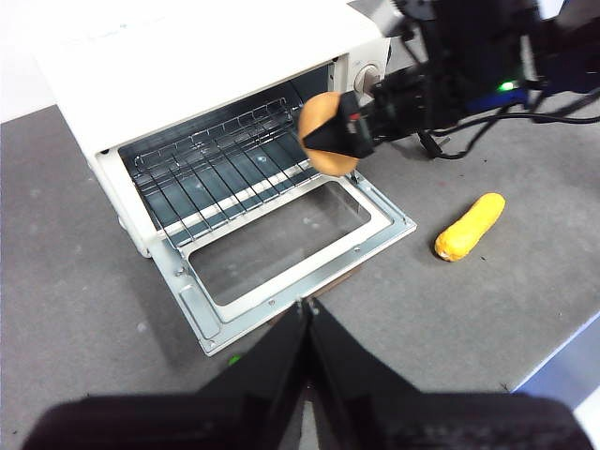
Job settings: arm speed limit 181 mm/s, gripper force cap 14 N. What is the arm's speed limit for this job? The arm's speed limit is 181 mm/s.
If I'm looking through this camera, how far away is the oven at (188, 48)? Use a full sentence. The oven at (188, 48) appears at a camera distance of 18.8in.
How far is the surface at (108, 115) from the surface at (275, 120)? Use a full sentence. The 3D distance between the surface at (108, 115) and the surface at (275, 120) comes to 11.3in.
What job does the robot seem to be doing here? Moving a round object into or out of the oven
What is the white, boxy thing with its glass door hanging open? It is a toaster oven.
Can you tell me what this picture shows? A black robot gripper holds a round, orange-brown object at an open white toaster oven on a dark gray surface, with a yellow object lying nearby.
